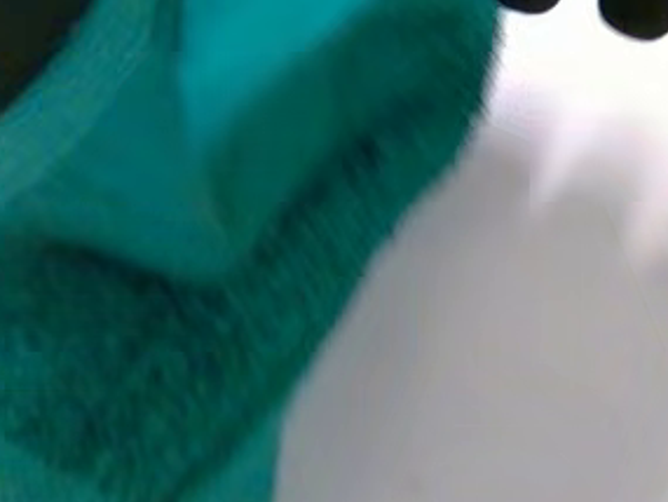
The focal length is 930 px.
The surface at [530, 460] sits 6 in from the camera.
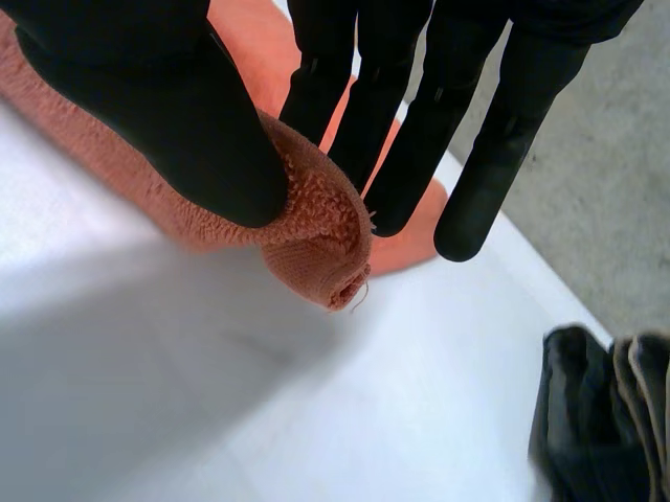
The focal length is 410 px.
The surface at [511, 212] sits 23 in from the camera.
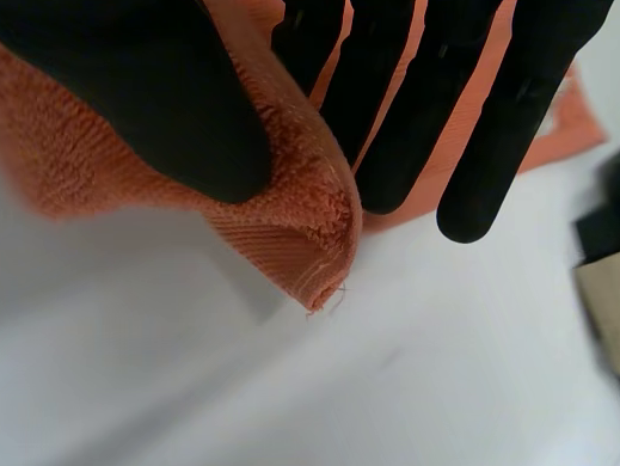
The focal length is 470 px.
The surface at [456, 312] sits 8 in from the camera.
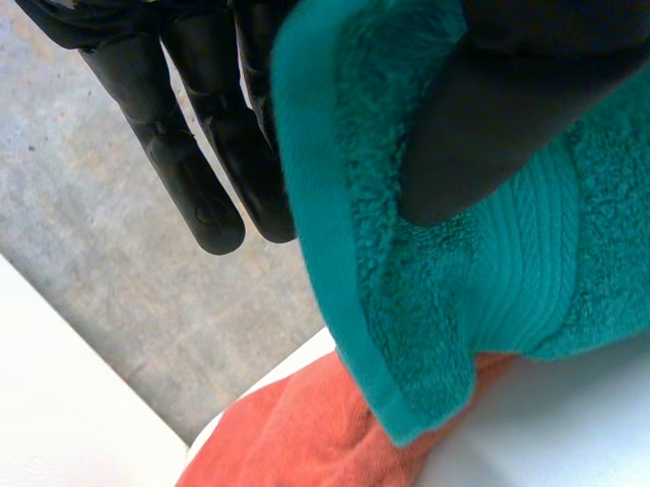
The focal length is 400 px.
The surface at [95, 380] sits 21 in from the camera.
